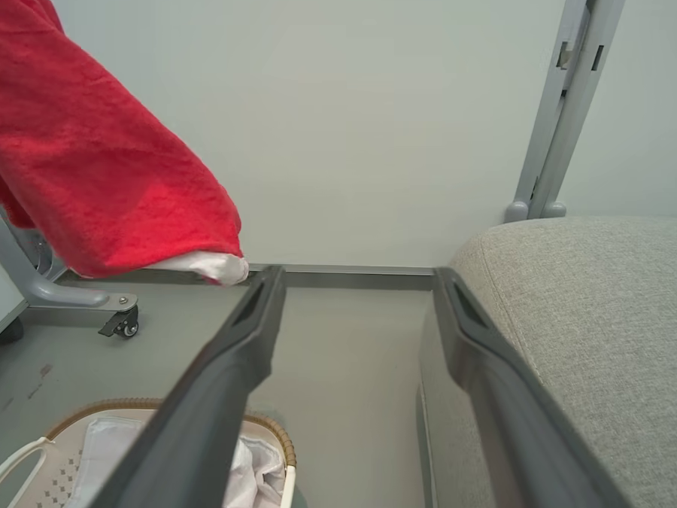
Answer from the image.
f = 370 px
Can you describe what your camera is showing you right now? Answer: My two dark gripper fingers reach forward over a smooth grey-green floor, with a pale wall or panel behind. A red piece of fabric with a white edge hangs at the upper left, above a light basket holding white cloth. On the right is a rounded, upholstered piece of furniture in light grey or beige.
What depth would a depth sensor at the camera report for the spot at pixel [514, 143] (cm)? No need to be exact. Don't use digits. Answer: Sixty-one centimetres
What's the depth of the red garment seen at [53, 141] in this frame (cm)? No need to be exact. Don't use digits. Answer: Twenty centimetres
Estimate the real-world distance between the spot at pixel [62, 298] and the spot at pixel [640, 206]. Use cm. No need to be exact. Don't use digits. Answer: One hundred nine centimetres
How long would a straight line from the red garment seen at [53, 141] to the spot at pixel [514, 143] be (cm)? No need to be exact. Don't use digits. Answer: Sixty-three centimetres
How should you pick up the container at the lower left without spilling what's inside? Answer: Lift it by its handles, keeping it level.
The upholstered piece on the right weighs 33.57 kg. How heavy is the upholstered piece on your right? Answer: 33.57 kg
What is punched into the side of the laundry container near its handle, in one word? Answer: Holes
